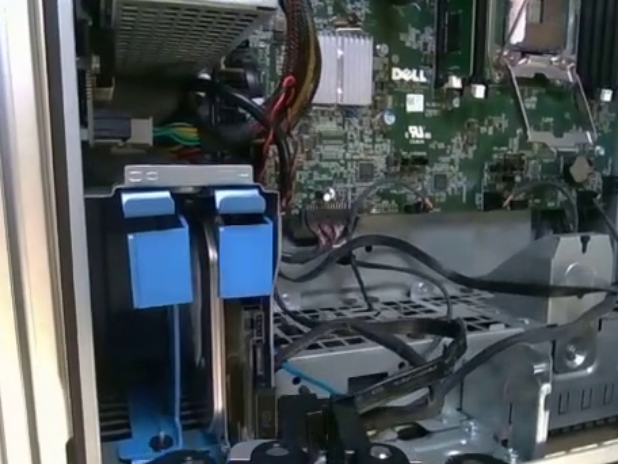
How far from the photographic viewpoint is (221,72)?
0.994 feet

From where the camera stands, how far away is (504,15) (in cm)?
38.1

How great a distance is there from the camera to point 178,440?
0.219m

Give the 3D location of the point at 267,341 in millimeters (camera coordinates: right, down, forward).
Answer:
(-16, 42, 205)

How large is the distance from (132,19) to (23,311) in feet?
0.669

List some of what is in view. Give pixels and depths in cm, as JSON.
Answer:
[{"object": "perforated cage", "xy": [362, 362], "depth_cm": 28.0}, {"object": "disk", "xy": [236, 356], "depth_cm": 19.7}]

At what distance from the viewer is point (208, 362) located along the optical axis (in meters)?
0.204

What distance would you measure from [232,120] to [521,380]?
0.192m

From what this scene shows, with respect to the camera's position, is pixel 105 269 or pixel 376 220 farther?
pixel 376 220

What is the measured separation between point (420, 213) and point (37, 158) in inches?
10.02

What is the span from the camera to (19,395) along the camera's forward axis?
30.8 centimetres

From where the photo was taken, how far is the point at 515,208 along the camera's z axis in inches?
15.92

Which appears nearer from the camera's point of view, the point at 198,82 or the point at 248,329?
the point at 248,329

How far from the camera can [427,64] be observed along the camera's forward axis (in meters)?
0.364

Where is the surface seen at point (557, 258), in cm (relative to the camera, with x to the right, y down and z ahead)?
(14.5, 1.6, 32.3)

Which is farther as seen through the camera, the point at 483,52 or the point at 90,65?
the point at 483,52

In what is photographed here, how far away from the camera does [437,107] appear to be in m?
0.371

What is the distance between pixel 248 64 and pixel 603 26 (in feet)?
0.934
